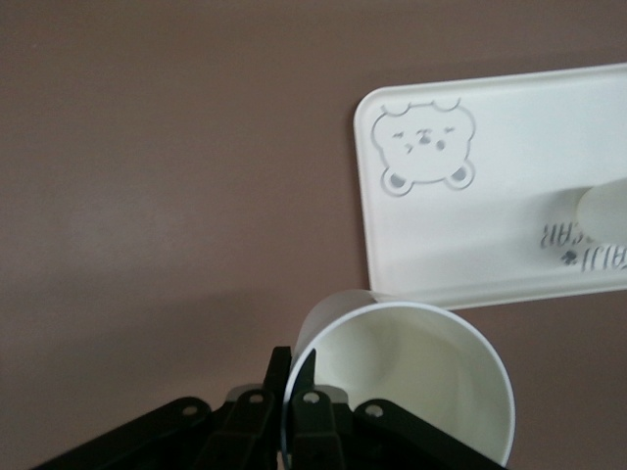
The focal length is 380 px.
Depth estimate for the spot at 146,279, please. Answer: 37.5cm
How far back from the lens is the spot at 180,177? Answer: 37.1cm
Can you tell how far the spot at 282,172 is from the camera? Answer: 37.4cm
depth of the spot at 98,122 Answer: 36.6cm
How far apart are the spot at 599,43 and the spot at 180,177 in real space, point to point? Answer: 43.7cm
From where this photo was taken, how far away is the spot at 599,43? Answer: 37.7cm
